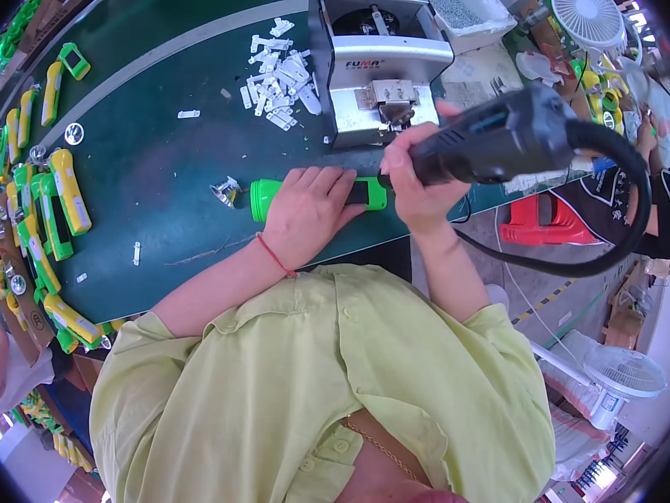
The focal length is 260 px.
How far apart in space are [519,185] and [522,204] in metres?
0.889

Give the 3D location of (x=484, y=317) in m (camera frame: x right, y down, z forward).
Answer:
(0.187, 0.082, 0.274)

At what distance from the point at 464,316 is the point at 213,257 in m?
0.338

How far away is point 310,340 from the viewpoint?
194mm

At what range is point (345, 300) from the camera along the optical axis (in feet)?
0.812

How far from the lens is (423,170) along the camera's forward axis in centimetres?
18.3

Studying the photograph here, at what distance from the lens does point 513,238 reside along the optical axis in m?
1.071

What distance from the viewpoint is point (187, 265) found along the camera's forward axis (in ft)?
1.066

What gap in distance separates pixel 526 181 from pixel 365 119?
0.335 metres

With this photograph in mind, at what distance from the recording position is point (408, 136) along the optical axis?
188 mm

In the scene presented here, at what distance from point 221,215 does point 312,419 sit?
27.5 cm

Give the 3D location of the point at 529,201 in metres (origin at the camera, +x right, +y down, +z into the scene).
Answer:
(0.952, -0.236, 0.973)

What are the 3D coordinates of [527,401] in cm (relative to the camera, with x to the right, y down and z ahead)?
(18.0, 14.0, 15.6)

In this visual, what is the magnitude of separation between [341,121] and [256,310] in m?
0.205

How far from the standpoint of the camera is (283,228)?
10.04 inches

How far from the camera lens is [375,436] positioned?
0.496 ft

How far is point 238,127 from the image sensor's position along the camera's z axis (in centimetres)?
29.9
